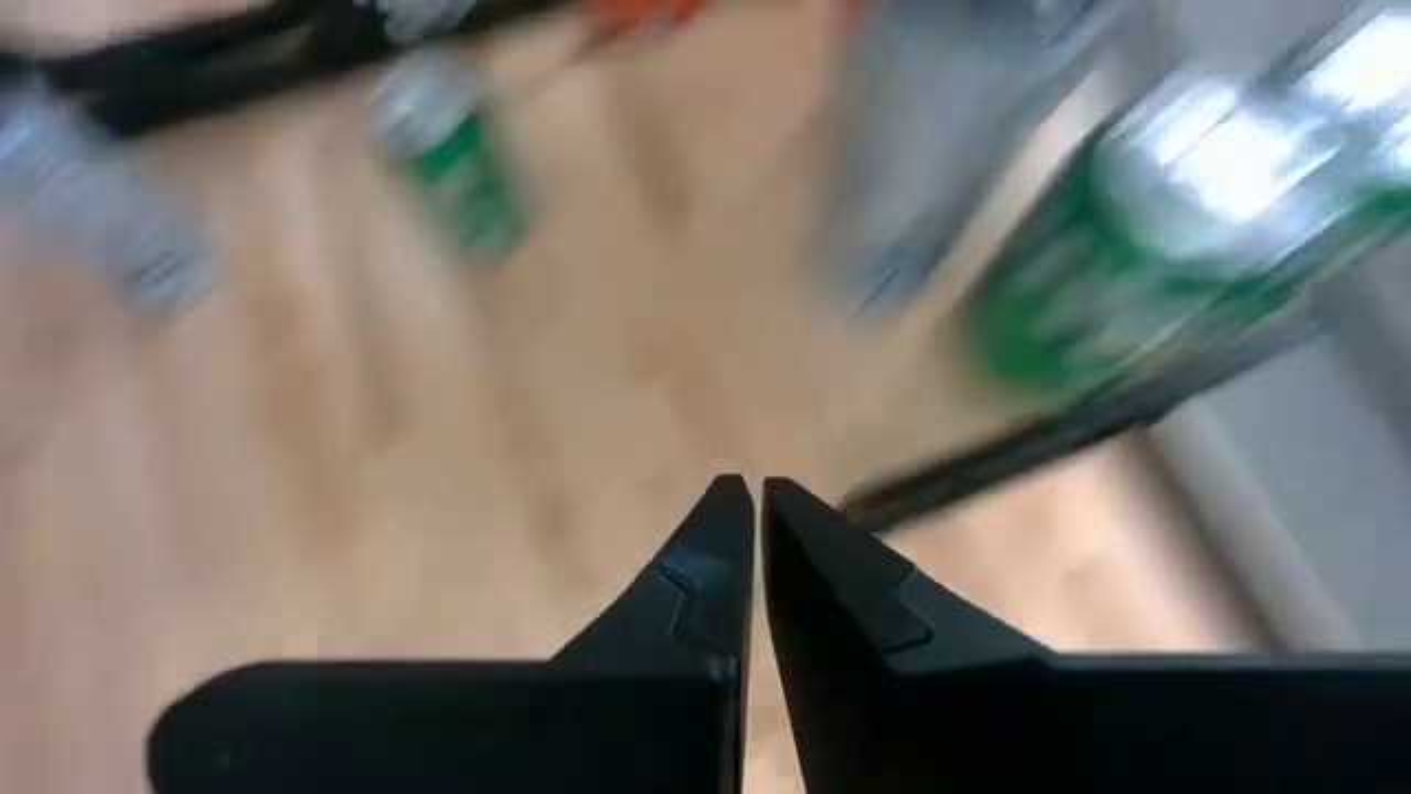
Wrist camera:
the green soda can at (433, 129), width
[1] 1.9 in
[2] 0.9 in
1
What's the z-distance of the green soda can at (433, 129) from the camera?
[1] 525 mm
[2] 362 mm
2
